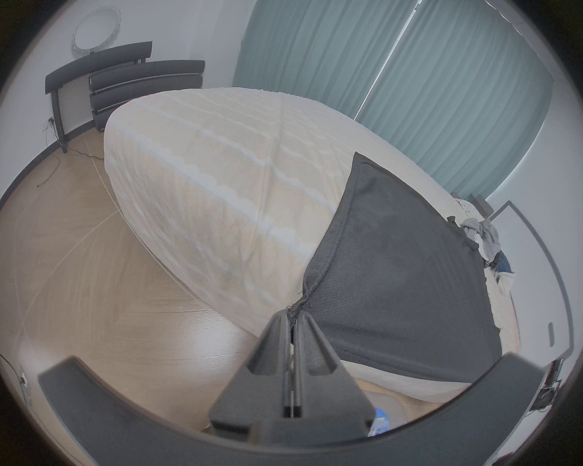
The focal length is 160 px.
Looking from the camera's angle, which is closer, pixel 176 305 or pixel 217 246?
pixel 217 246

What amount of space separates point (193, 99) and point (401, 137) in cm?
172.3

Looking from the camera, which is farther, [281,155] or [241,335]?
[241,335]

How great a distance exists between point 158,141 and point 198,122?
0.09 metres

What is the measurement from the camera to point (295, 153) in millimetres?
242

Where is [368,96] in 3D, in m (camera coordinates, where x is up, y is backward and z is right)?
(1.312, -1.119, 0.750)

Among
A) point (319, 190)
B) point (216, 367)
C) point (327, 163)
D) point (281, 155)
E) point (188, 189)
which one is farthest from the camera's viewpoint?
point (216, 367)

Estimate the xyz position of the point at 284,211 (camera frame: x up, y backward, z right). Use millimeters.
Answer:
(22, -159, -6)

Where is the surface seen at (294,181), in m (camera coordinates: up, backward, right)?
(0.066, -0.193, 0.004)

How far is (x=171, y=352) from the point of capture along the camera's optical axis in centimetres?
29.7

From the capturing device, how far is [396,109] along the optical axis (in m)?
1.07

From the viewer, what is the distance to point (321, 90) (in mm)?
1269

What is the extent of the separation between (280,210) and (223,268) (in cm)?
9.4

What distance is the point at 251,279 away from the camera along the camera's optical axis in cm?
15.8

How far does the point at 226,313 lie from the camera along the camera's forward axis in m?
0.28

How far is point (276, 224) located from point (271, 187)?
50 mm

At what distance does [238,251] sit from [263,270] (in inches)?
1.21

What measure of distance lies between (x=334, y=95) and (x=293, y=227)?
183.3 cm

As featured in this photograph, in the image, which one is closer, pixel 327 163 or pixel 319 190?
pixel 319 190

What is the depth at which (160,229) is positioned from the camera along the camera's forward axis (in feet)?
0.70

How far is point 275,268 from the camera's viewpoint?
14.4 cm

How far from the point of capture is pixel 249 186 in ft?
0.54

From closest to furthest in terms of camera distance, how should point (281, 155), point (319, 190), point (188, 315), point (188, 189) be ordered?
1. point (188, 189)
2. point (319, 190)
3. point (281, 155)
4. point (188, 315)
